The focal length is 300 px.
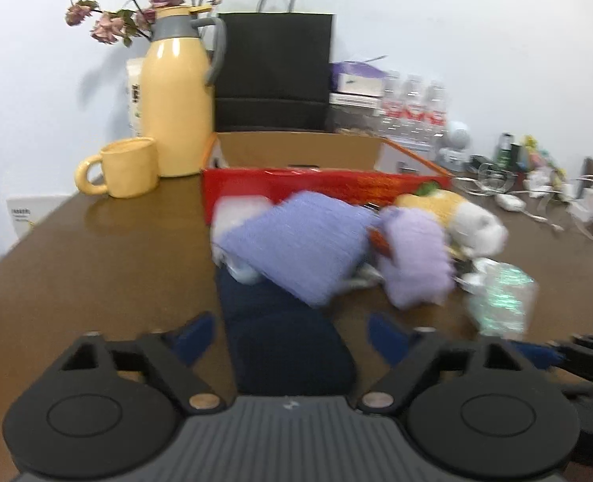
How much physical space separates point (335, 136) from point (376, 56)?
29.1cm

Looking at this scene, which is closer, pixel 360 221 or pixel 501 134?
pixel 360 221

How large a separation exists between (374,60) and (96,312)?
27.95 inches

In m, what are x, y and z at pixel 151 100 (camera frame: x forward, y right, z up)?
(0.400, -0.235, 0.229)

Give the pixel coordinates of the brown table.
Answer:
[96, 263]

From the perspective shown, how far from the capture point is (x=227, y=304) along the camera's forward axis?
19.7 centimetres

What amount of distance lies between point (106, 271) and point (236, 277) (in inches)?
5.83

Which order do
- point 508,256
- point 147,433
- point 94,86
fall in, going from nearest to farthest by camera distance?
point 147,433, point 508,256, point 94,86

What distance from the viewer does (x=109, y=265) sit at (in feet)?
0.843

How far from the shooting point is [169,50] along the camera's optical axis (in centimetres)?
37.2

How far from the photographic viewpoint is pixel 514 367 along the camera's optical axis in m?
0.067

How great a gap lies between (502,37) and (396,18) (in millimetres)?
336

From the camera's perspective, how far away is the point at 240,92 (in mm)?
550

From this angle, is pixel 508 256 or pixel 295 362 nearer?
pixel 295 362

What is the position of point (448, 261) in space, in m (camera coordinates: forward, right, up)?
(0.233, 0.132, -0.017)

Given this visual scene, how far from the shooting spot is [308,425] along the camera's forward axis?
0.171ft

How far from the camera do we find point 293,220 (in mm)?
265

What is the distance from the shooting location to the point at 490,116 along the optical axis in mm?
653
